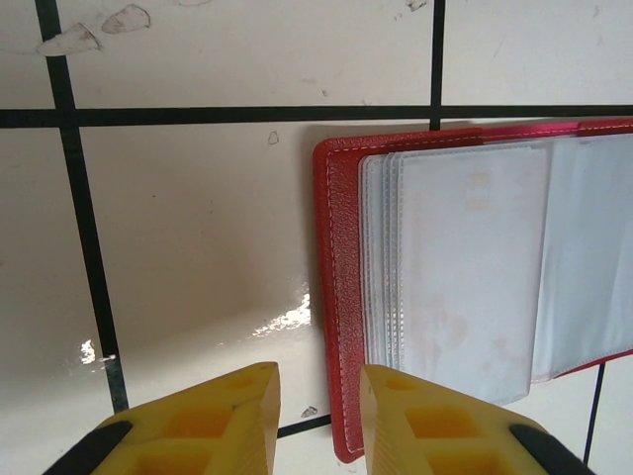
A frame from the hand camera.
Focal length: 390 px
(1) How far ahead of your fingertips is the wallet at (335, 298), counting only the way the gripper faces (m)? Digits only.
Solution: 0.029
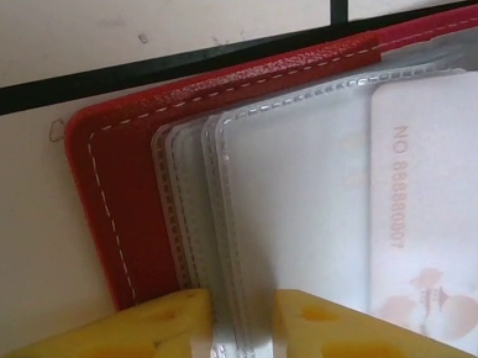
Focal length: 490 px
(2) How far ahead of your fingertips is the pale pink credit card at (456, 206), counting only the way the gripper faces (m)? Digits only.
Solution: 0.009
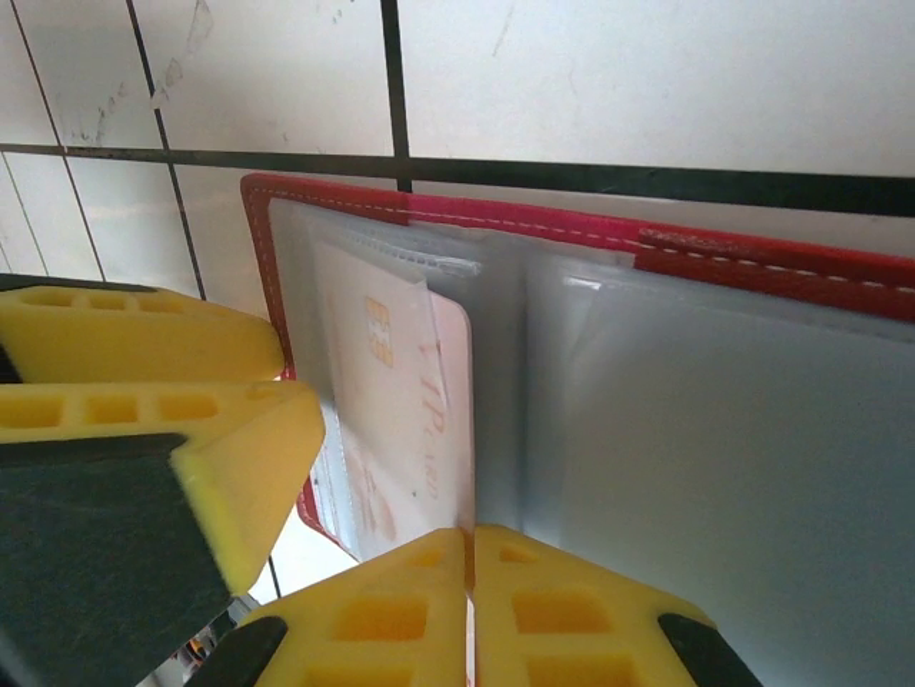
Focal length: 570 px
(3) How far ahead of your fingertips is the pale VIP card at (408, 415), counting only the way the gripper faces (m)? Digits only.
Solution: 0.017
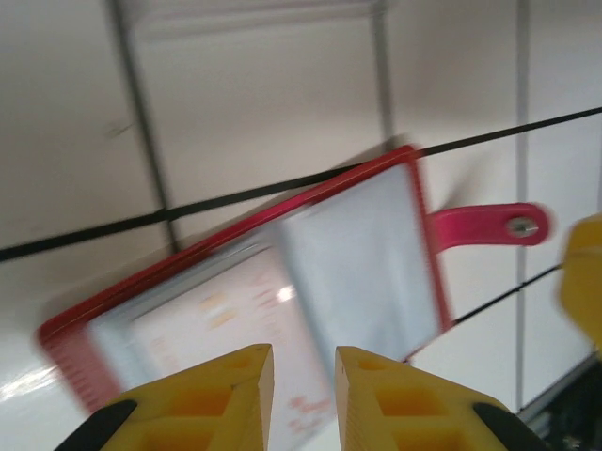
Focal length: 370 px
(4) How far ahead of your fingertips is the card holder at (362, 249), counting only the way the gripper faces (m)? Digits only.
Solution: 0.071
